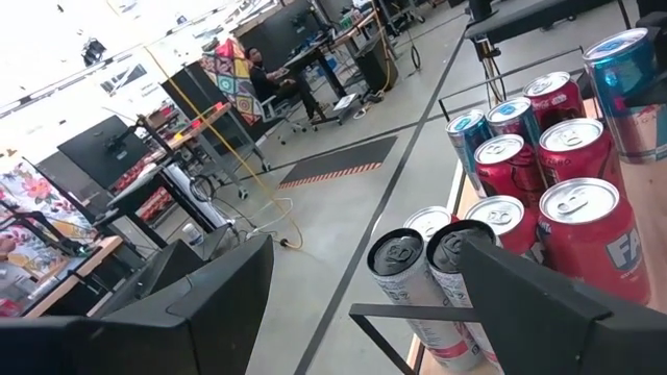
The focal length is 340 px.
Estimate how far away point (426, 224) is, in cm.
35.4
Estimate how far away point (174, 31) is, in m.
5.108
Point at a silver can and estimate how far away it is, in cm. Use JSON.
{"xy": [397, 254], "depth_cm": 29.3}
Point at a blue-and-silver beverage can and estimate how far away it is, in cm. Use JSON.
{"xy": [621, 64], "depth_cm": 32.2}
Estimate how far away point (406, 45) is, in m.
5.547
